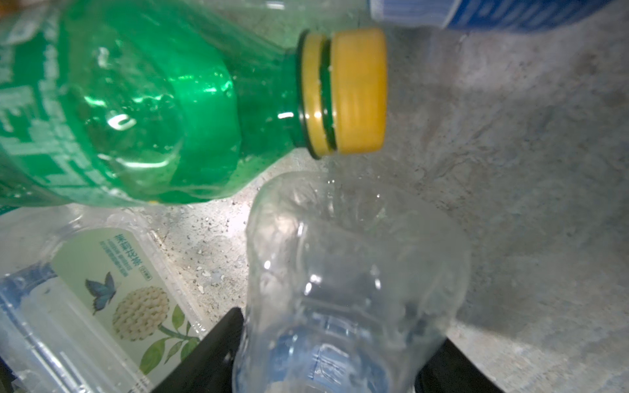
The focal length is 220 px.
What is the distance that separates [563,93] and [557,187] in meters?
0.030

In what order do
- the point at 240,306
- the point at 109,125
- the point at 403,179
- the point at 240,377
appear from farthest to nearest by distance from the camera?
the point at 240,306 → the point at 403,179 → the point at 240,377 → the point at 109,125

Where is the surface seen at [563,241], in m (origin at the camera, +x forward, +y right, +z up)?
(0.084, 0.091, -0.017)

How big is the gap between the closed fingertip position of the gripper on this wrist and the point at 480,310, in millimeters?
71

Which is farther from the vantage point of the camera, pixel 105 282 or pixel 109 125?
pixel 105 282

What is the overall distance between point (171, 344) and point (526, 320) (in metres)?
0.167

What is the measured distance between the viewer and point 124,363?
3.89 inches

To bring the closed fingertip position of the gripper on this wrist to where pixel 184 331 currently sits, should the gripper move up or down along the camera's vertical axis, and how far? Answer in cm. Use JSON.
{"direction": "down", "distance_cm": 2.0}

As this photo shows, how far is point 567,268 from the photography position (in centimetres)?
8.6

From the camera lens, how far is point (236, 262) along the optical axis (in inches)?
4.98

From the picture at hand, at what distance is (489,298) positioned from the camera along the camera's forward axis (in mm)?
96

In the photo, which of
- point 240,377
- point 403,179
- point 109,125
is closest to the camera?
point 109,125

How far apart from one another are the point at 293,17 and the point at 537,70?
0.287 feet

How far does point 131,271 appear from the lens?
11.4 cm

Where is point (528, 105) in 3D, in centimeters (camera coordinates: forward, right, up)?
(7.6, 7.0, 2.8)

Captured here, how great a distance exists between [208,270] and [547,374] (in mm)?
176

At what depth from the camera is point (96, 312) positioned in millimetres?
98

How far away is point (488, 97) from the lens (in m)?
0.078

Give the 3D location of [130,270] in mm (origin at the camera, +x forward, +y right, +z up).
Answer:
(114, -99, -37)

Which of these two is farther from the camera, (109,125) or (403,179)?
(403,179)

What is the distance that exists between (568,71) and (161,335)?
196mm

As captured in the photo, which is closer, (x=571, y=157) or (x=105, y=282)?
(x=571, y=157)

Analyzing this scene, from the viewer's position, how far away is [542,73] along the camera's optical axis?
73 millimetres

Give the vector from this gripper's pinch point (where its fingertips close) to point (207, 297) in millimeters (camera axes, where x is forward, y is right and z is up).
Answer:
(45, -72, -11)

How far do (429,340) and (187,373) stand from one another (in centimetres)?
7.4

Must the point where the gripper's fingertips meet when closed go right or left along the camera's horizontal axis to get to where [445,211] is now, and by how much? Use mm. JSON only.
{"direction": "right", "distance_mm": 51}

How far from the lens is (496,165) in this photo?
83 millimetres
